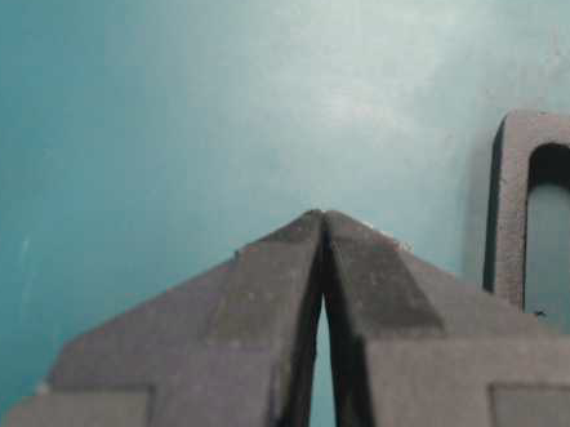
what is distance of point (485, 61) to the camera
No need to be exact. 26 cm
the camera and point (442, 105) less than 11 cm apart? no
How far back from the lens is point (70, 1)? No need to be exact. 27 cm
For this image, is point (89, 172) less than 13 cm away from the camera? no
Can you tell me which is farther away, point (402, 365) or point (134, 53)? point (134, 53)
Tell me the distance from the viewpoint to point (63, 405). No need to be exact. 7 cm
Please determine how far apart point (485, 61) and point (134, 53) are. No need to be exact. 11 cm
